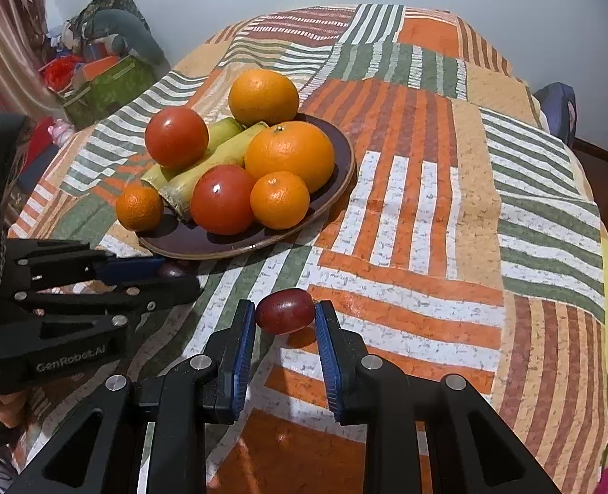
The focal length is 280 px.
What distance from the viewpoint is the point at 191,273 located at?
17.3cm

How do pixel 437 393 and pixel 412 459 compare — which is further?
pixel 437 393

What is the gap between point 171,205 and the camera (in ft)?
0.617

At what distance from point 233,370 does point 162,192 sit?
157mm

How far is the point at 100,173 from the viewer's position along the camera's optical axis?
291 millimetres

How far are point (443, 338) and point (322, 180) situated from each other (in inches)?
4.88

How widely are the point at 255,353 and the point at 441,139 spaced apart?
22.7 cm

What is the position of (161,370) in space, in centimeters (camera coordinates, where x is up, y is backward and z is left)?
(-7.1, -13.3, 8.0)

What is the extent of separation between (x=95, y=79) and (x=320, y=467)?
5.356 ft

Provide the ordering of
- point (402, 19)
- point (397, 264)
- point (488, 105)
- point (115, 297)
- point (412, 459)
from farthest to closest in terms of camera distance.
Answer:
1. point (402, 19)
2. point (488, 105)
3. point (397, 264)
4. point (115, 297)
5. point (412, 459)

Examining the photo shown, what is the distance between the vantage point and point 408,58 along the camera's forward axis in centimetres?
32.7

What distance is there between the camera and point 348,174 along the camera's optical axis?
189 millimetres

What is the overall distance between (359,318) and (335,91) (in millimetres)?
286

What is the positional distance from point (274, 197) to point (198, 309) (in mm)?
81

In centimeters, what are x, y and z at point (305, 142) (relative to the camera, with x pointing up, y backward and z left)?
(6.8, -17.3, -0.1)

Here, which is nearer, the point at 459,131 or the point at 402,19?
the point at 459,131

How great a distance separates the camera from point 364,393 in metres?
0.071

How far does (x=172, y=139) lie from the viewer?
171 mm

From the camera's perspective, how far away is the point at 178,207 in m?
0.183

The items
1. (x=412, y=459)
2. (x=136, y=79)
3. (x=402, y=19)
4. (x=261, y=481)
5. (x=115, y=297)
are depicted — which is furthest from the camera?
(x=136, y=79)

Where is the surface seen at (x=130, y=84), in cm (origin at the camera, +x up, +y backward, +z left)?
(90.6, -113.9, 94.3)

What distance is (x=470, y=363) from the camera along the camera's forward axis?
118mm

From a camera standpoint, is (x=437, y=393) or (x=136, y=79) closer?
(x=437, y=393)
